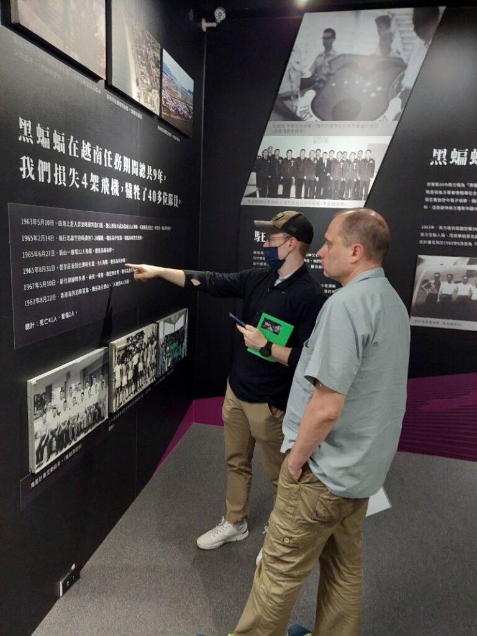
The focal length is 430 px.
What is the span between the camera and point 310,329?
179 centimetres

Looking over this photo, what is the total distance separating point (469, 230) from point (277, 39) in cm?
183

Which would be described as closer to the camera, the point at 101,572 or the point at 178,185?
the point at 101,572

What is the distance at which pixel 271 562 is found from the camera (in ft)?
4.44

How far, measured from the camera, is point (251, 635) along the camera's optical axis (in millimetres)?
1388

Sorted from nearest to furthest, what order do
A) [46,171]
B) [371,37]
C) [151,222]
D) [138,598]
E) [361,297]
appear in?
1. [361,297]
2. [46,171]
3. [138,598]
4. [151,222]
5. [371,37]

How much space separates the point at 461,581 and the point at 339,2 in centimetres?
337

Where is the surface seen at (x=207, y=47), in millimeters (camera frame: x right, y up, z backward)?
(-215, 1893, -2994)

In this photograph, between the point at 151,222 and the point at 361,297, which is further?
the point at 151,222

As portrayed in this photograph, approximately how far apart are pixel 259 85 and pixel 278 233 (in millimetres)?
1674

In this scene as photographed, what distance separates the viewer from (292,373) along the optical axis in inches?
73.7

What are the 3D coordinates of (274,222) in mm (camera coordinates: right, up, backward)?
(157, 420, -1883)

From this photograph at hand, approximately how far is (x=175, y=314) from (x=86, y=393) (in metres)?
1.07

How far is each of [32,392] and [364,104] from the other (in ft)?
8.80

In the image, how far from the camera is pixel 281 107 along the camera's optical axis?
2.97m

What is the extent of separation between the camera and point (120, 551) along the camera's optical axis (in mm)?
2074

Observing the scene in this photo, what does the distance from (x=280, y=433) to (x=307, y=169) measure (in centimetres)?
193

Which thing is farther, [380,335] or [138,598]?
[138,598]

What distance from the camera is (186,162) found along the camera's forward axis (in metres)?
2.82

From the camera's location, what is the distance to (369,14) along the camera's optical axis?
8.98ft

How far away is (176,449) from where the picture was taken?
121 inches

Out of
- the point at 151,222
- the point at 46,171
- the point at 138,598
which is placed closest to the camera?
the point at 46,171

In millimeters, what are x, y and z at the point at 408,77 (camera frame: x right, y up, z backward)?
(1112, 1566, -2791)
